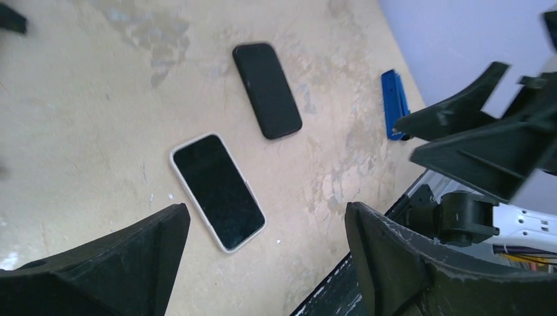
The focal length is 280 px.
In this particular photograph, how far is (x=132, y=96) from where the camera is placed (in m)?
0.341

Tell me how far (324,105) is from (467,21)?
0.373 meters

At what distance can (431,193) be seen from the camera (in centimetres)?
62.4

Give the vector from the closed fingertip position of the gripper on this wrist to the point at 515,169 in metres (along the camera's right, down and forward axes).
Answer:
(0.188, -0.018, 0.068)

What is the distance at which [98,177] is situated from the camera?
0.307m

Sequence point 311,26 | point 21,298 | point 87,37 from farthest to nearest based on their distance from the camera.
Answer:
point 311,26 > point 87,37 > point 21,298

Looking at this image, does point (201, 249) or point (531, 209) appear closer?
point (201, 249)

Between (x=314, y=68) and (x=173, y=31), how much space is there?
0.246 m

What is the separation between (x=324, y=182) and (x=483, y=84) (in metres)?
0.261

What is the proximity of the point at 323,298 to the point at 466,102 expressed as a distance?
0.333 m

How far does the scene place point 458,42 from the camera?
613 mm

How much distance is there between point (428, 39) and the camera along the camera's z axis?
0.655 metres

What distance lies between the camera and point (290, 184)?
0.442 metres

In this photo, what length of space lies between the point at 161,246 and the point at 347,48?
562mm

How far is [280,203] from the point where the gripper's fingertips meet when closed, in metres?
0.281

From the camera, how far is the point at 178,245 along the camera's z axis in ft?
0.440

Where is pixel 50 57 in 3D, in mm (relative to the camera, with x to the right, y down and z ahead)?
(-253, -112, 303)

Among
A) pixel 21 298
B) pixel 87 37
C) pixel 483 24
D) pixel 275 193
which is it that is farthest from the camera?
pixel 483 24

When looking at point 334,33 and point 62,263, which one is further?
point 334,33

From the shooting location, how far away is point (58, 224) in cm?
28.2

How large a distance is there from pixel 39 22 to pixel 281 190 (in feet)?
1.148

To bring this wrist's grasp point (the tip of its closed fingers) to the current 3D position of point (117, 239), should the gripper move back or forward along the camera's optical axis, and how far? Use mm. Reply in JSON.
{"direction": "back", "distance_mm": 53}

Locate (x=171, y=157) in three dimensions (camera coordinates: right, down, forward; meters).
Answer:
(-0.137, -0.004, 0.347)

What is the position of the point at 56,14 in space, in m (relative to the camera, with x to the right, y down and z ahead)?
(-0.253, -0.163, 0.313)

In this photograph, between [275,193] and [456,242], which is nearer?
[275,193]

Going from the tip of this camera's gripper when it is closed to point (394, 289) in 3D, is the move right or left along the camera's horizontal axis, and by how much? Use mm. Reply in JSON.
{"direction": "right", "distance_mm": 45}

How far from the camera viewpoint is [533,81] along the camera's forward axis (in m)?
0.249
